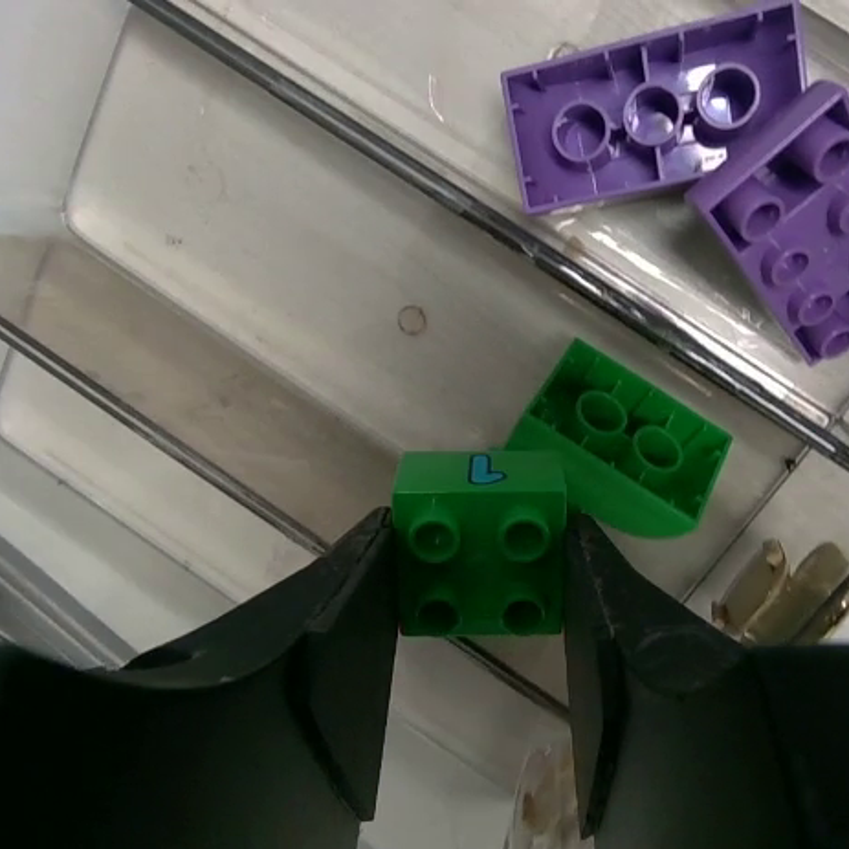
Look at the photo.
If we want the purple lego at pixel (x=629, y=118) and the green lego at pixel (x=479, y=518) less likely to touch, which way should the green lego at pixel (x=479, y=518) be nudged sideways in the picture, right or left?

left

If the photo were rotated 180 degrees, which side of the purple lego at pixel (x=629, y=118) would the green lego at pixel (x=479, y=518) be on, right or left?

right

